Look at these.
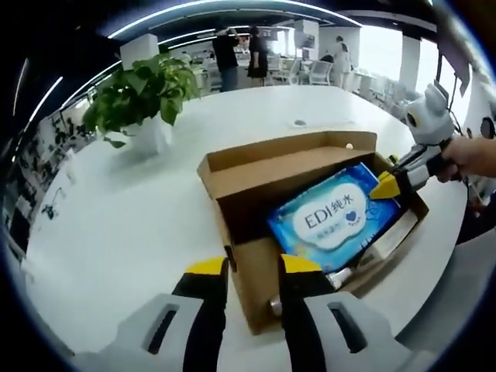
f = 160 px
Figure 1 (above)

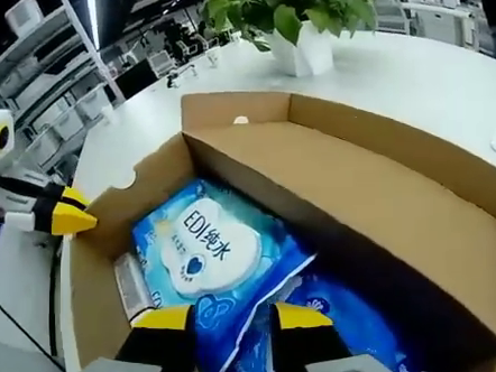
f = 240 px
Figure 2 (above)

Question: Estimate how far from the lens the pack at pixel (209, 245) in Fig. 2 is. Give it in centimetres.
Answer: 17.3 cm

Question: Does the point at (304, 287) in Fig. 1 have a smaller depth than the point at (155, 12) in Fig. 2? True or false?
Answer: true

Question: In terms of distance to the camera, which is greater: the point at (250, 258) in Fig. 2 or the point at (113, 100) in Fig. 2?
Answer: the point at (113, 100) in Fig. 2

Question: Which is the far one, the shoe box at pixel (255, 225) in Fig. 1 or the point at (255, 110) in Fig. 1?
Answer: the point at (255, 110) in Fig. 1

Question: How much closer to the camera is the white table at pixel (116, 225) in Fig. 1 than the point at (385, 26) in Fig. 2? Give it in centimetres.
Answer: 179.8 cm

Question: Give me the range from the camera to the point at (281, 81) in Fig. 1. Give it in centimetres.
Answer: 225.8 cm

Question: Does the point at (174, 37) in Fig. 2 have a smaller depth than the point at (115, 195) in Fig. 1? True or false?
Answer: false

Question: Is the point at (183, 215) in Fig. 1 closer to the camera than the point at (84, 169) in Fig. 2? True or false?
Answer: true

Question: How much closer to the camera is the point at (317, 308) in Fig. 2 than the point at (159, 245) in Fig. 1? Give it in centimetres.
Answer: 12.8 cm

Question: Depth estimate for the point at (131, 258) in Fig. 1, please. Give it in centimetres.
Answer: 21.6 cm

